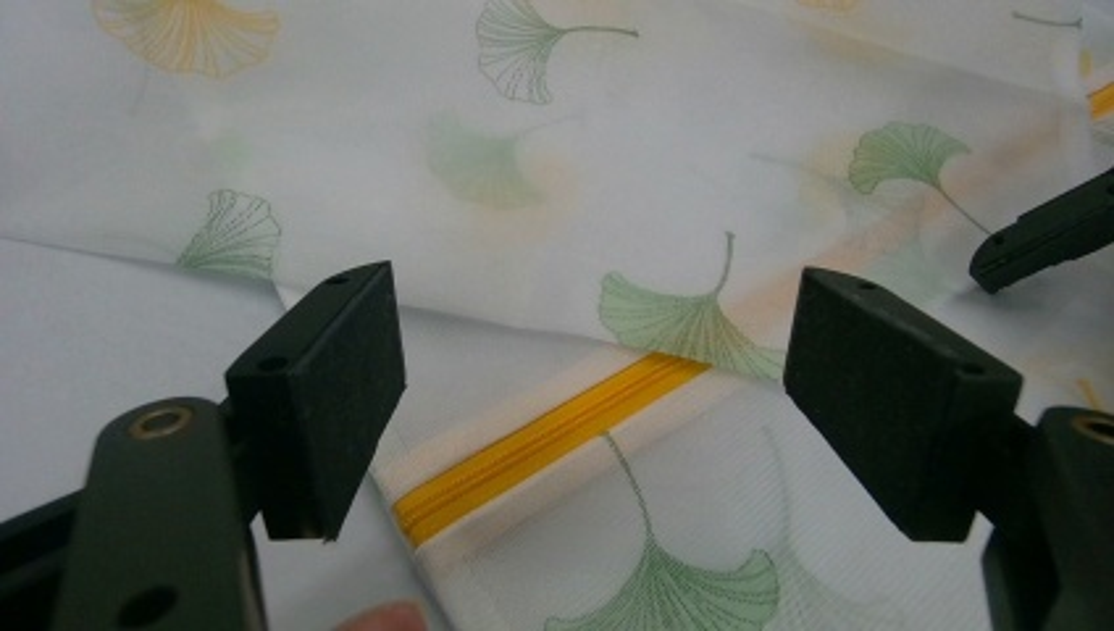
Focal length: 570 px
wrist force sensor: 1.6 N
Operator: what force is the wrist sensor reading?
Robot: it's reading 1.6 N.
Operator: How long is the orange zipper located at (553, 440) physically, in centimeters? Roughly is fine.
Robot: about 8 centimetres
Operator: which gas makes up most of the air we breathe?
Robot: nitrogen
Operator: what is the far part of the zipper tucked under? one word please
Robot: fabric
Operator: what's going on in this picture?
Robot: a black gripper is over some sheer white fabric with green and yellow ginkgo leaves and an orange zipper, lying on a pale surface.
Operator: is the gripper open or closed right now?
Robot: the gripper is open.
